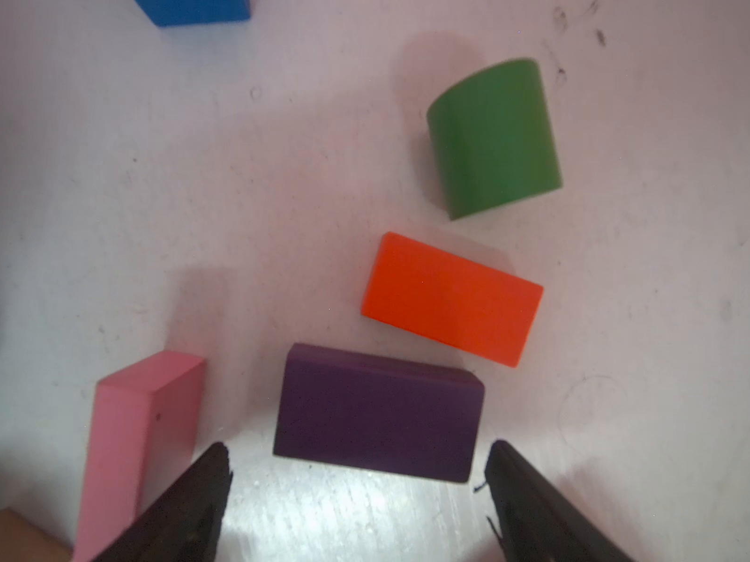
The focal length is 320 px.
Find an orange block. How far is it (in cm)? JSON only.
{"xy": [450, 296], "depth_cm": 9.6}
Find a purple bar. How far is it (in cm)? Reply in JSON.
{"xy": [376, 413], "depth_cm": 9.8}
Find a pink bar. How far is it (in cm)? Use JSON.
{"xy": [137, 437], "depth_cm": 7.9}
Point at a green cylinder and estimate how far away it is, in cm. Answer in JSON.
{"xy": [493, 135], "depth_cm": 7.8}
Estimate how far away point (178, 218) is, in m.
0.104
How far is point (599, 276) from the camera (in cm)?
10.9
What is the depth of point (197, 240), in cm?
10.5
